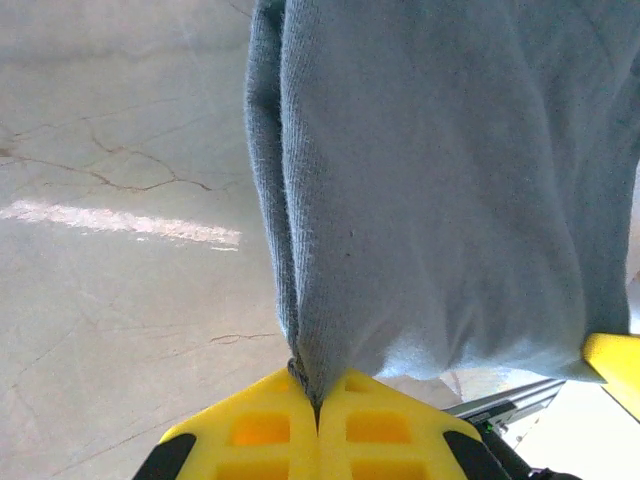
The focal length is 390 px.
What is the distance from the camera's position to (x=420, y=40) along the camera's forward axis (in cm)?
13.2

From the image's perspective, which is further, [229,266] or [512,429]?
[512,429]

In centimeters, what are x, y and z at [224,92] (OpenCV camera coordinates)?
(-2.5, -4.2, 11.1)

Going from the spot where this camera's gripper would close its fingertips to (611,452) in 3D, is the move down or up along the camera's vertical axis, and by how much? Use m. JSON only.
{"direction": "down", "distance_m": 0.293}

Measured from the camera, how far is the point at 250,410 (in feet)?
0.231

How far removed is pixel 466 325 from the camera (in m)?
0.189

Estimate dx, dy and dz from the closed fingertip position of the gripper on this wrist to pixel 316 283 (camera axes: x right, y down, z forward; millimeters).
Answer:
(0, -25, 7)

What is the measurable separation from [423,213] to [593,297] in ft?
0.548

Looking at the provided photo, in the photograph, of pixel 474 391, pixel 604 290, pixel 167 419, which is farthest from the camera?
pixel 474 391

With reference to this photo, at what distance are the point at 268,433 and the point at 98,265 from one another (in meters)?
0.077

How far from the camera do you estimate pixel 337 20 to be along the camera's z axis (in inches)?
4.21

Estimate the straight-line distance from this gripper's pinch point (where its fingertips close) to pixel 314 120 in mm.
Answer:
69

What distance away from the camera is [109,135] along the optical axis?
0.101 m

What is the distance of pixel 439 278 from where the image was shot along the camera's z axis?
0.556 feet

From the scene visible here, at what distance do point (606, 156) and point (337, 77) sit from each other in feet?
0.665

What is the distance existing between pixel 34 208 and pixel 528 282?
0.215m

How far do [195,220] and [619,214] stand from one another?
0.849 ft

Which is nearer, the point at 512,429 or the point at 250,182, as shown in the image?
the point at 250,182

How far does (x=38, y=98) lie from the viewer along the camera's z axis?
8.9cm

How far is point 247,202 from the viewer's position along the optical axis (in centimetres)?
13.4

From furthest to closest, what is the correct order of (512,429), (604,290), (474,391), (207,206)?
(512,429), (474,391), (604,290), (207,206)

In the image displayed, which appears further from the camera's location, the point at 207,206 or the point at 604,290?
the point at 604,290

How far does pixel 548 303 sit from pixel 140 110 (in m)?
0.219

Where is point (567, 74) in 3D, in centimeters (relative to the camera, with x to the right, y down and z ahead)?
(11.8, -7.8, 18.1)

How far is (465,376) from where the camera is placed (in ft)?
1.144

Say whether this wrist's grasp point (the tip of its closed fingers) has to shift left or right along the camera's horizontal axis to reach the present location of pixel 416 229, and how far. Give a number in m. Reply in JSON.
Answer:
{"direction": "right", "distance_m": 0.039}

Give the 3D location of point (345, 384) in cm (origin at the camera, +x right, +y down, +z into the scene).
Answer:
(0.6, 3.0, 8.1)
